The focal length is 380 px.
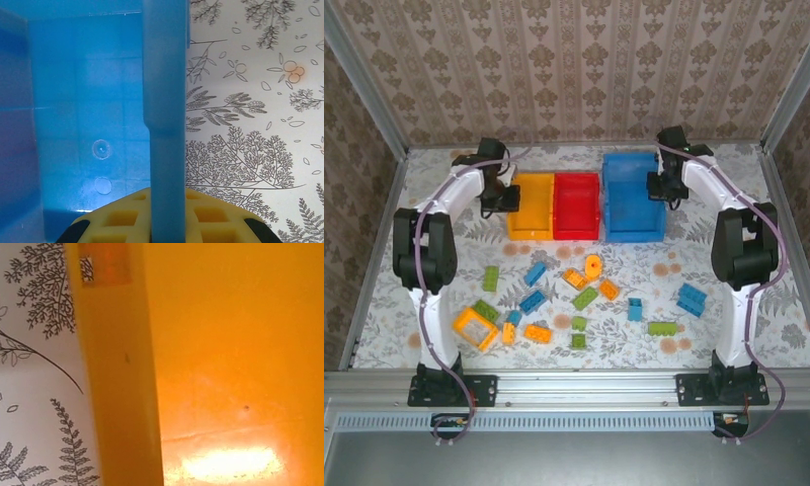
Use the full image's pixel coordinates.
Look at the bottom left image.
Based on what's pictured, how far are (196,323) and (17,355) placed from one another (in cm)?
6.7

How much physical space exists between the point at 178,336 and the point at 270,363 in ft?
0.128

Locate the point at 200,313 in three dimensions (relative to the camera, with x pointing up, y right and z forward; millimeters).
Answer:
(18, 14, 143)

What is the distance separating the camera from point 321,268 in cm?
15.2

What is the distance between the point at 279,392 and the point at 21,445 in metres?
0.104

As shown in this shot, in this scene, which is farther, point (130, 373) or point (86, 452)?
point (86, 452)

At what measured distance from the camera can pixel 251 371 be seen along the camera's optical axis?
15.1cm

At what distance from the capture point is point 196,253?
139 mm

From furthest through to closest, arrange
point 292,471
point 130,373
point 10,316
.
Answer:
1. point 292,471
2. point 10,316
3. point 130,373

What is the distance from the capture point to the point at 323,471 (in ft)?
0.543

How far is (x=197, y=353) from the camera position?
144 mm

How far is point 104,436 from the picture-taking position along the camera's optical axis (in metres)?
0.062

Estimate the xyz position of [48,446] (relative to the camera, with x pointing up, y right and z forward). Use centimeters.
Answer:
(-3.1, -4.4, 14.1)

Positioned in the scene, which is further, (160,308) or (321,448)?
(321,448)

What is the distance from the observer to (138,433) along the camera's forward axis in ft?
0.208

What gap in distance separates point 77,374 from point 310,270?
9.7cm

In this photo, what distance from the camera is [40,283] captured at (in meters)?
0.136
